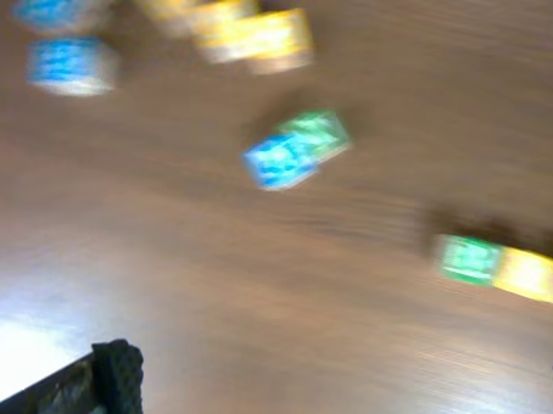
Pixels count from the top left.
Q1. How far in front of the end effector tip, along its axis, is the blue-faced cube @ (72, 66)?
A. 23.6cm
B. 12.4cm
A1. A

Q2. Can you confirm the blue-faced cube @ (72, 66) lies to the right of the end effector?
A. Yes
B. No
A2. B

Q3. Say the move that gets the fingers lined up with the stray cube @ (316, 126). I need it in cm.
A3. 1.5cm to the left; 0.7cm up.

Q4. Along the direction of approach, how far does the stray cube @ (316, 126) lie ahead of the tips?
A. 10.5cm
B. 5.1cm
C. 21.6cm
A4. C

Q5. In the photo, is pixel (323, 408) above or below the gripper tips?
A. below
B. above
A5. A

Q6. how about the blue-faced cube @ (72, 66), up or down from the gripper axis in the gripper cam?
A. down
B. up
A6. B

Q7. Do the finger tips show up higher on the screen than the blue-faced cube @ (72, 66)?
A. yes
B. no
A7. B

